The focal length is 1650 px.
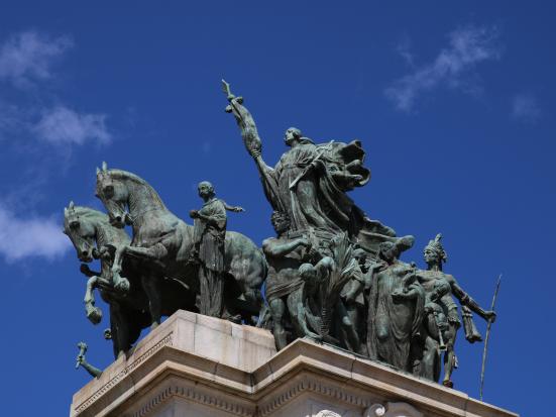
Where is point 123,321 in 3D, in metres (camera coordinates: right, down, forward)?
(-2.57, 1.88, 27.47)

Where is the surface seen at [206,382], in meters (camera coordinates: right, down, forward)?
(-1.08, 2.60, 24.78)

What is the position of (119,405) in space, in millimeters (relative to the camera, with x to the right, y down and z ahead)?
(-2440, 3031, 25441)

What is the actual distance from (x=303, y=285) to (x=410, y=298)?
1972 mm

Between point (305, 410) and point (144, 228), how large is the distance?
16.2ft

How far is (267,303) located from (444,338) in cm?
311

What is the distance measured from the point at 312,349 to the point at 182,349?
1986mm

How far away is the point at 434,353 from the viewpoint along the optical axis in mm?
26841

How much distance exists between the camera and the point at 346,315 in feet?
86.7

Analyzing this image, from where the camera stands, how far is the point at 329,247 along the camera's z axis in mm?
26562

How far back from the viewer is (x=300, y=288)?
2567 centimetres

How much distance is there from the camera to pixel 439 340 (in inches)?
1063

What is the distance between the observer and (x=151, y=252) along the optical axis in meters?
27.1

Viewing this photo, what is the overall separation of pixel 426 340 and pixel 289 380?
337 cm

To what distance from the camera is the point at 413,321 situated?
2661 centimetres

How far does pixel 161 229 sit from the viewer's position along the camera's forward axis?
2736cm

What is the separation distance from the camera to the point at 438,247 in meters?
28.5

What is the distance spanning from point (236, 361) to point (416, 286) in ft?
10.9
